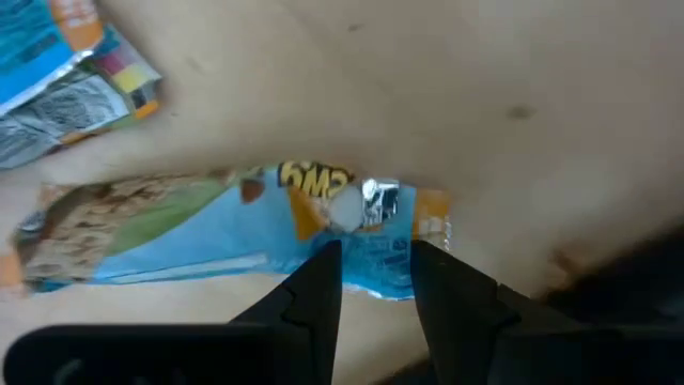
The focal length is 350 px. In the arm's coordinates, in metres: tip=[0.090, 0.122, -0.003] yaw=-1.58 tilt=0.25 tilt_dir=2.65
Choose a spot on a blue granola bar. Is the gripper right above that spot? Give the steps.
Blue granola bar: at (214, 231)
Going straight down, the gripper lands at: (376, 252)
Gap right in the picture: about -0.045 m
Gap up in the picture: about 0.015 m
Picture right, in the arm's axes = (cos(yaw), sin(yaw)) = (cos(-1.58), sin(-1.58)) = (-0.009, -1.000)
Picture up, in the arm's axes = (-sin(yaw), cos(yaw)) = (1.000, -0.009)
Move = gap right * picture right + gap up * picture up = -0.045 * (-0.009, -1.000) + 0.015 * (1.000, -0.009) = (0.015, 0.045) m
Target = tip + move = (0.090, 0.122) + (0.015, 0.045) = (0.105, 0.167) m
Distance to move = sqrt(0.015^2 + 0.045^2) = 0.047 m
Lined up (within 0.02 m)? 0.047 >= 0.02, so no
